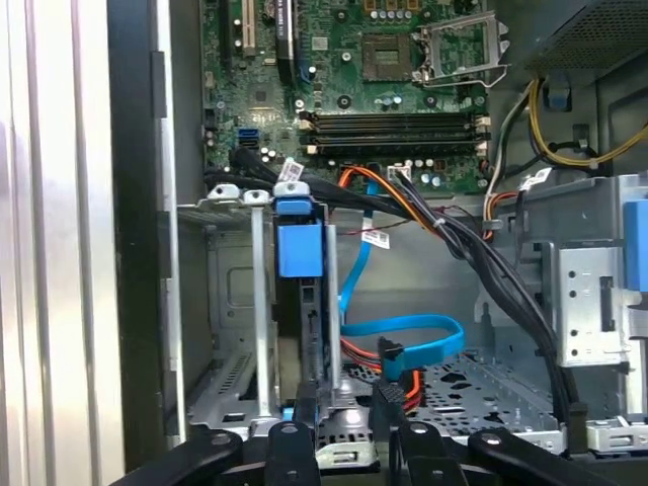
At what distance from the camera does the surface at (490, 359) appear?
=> 35.8 cm.
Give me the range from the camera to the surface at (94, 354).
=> 35.5 cm.
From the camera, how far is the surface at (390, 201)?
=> 29.9 cm.
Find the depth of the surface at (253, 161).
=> 28.2 cm.
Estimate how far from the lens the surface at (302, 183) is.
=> 20.1 cm.
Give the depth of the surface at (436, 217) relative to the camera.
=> 29.0 cm.
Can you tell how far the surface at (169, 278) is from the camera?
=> 19.1 cm.
